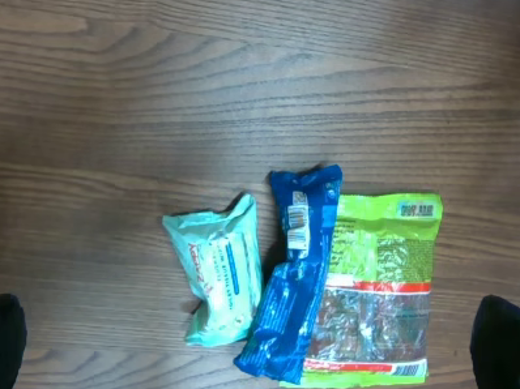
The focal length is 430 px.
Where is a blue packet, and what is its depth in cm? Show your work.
Location: (271, 358)
Edges: (269, 376), (309, 172)
Span in pixels = sqrt((309 - 269)^2 + (376 - 172)^2) = 208 px
True span: about 17.7 cm
Depth = focal length * true span / span in pixels = 430 * 17.7 / 208 = 36.6 cm
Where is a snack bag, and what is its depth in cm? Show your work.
Location: (212, 235)
Edges: (208, 211), (234, 340)
Span in pixels = sqrt((234 - 208)^2 + (340 - 211)^2) = 132 px
True span: about 11.4 cm
Depth = focal length * true span / span in pixels = 430 * 11.4 / 132 = 37.1 cm
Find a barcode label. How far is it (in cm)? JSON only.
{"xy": [413, 209], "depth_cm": 39.1}
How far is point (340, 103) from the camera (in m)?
0.38
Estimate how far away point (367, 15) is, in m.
0.37
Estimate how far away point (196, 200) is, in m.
0.37
